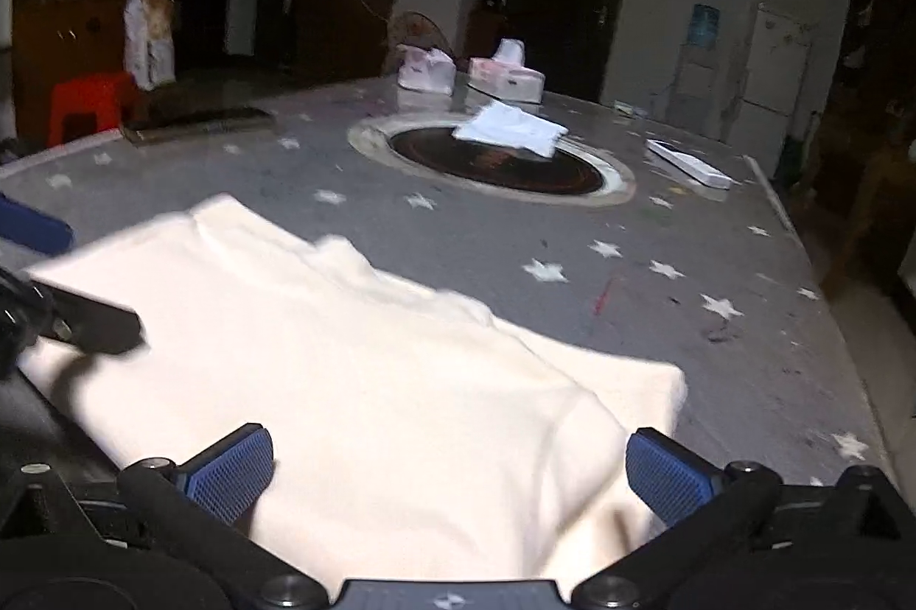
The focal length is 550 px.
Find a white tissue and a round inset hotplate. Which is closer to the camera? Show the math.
White tissue: pixel (504, 126), depth ~ 67.9 cm
Round inset hotplate: pixel (581, 175), depth ~ 55.8 cm
Depths: 55.8 < 67.9
Closer to the camera: round inset hotplate
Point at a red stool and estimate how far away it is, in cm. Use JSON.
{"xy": [107, 96], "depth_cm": 160.5}
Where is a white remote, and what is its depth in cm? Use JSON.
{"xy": [708, 175], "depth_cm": 62.6}
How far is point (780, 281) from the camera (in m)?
0.40
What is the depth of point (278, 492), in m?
0.14
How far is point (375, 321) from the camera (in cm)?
22.8
